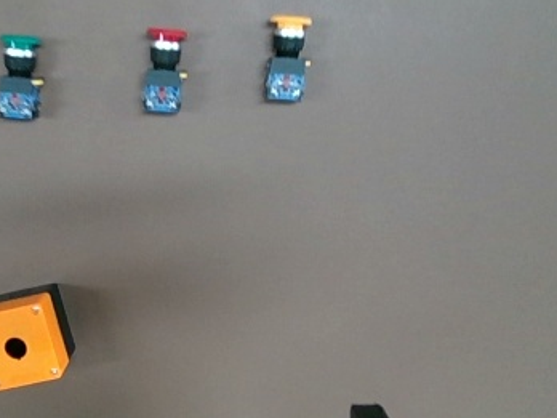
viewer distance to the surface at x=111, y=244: 61.9 centimeters.
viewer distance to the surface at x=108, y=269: 62.4 centimeters.
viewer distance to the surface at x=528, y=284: 66.9 centimeters.
